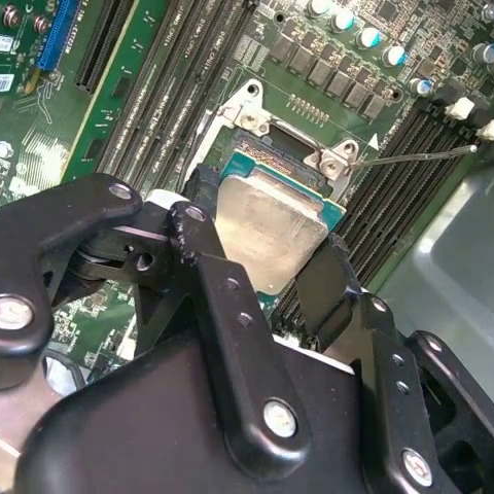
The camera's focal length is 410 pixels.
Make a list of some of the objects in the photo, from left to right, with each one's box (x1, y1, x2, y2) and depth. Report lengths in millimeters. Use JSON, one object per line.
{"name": "black RAM slot", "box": [75, 0, 134, 94], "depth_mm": 173}
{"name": "black RAM slot", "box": [97, 0, 196, 175], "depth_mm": 177}
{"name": "white plastic connector", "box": [146, 189, 189, 211], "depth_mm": 120}
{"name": "silver blue capacitor", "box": [330, 8, 355, 33], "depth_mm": 174}
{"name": "silver blue capacitor", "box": [356, 27, 382, 49], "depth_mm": 177}
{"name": "silver blue capacitor", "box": [382, 45, 408, 67], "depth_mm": 181}
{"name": "silver blue capacitor", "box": [409, 78, 433, 98], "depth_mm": 186}
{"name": "white plastic connector", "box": [446, 97, 474, 120], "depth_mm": 181}

